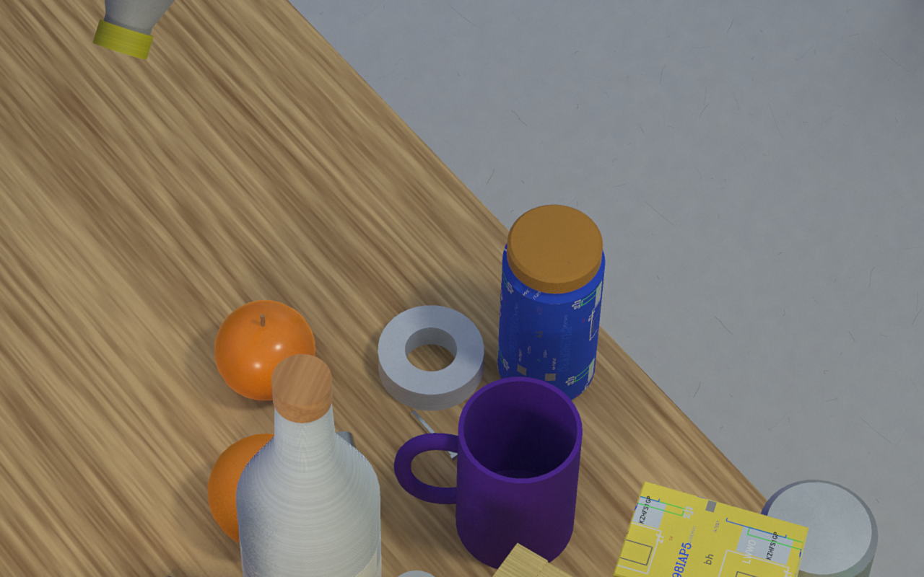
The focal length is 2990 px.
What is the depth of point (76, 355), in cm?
183.8
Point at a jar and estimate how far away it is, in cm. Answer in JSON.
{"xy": [551, 298], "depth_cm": 172.3}
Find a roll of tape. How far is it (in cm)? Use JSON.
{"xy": [425, 383], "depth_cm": 180.8}
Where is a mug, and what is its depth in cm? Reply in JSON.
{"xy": [512, 446], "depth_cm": 177.1}
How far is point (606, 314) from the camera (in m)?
2.720
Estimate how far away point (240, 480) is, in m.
1.570
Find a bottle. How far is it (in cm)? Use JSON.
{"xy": [307, 487], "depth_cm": 152.6}
